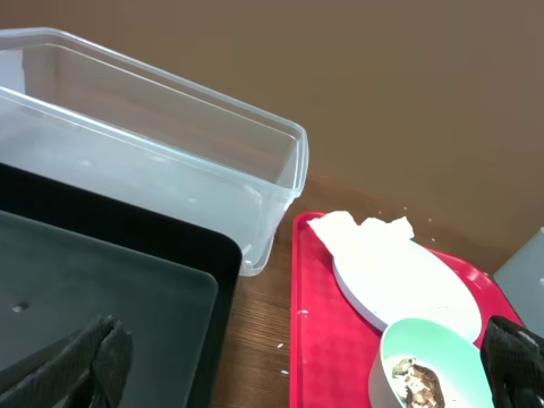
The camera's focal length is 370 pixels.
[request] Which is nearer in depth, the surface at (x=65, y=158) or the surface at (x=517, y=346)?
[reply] The surface at (x=517, y=346).
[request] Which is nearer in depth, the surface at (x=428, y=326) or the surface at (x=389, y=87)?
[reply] The surface at (x=428, y=326).
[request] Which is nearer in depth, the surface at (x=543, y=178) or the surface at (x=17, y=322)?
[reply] The surface at (x=17, y=322).
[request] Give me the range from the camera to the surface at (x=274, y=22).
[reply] Roughly 51.2 cm.
